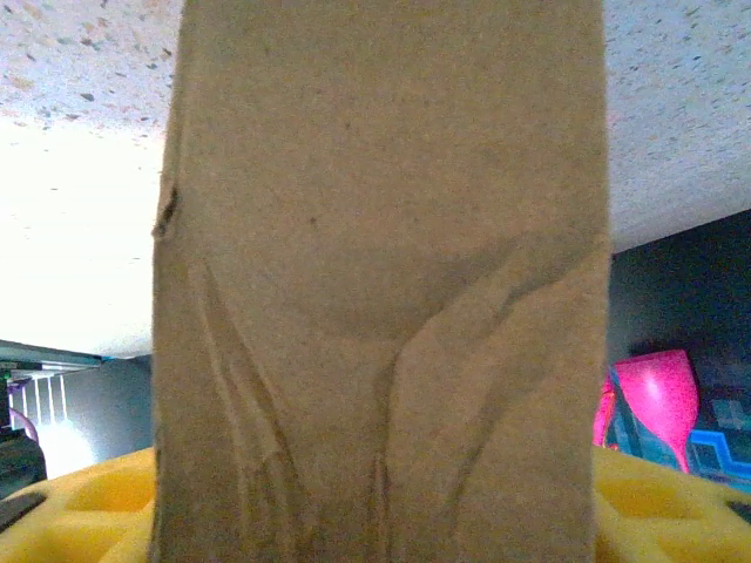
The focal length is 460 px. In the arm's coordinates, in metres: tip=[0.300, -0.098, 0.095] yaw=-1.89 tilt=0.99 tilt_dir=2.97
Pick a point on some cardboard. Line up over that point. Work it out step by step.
Cardboard: pixel (381, 258)
Going straight down, the gripper lands at: (298, 64)
Offset right in the image ≈ 0.008 m
Offset up in the image ≈ 0.036 m, after correcting for the viewing angle (in raw pixels, the point is below the landing spot)
Image right, in the arm's axes = (cos(yaw), sin(yaw)) = (cos(-1.89), sin(-1.89)) = (-0.314, -0.949)
Image up, in the arm's axes = (-sin(yaw), cos(yaw)) = (0.949, -0.314)
Move = offset right × image right + offset up × image up = 0.008 × (-0.314, -0.949) + 0.036 × (0.949, -0.314) = (0.032, -0.019) m
New position = tip + move = (0.300, -0.098) + (0.032, -0.019) = (0.332, -0.117) m
Length of the move = √(0.032² + (-0.019)²) = 0.037 m
Lined up to begin with (within 0.02 m)? 0.037 ≥ 0.02, so no
